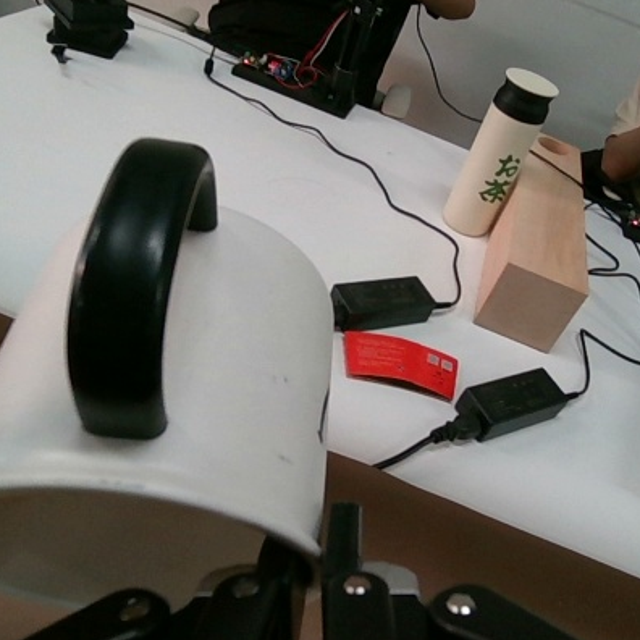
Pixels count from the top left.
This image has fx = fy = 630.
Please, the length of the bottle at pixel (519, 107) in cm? I'd guess 21.7 centimetres.
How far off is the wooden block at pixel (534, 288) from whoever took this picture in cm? Looks like 66.4 centimetres.
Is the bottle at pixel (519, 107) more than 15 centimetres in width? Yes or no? no
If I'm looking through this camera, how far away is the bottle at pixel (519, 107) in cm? Its depth is about 73.9 centimetres.
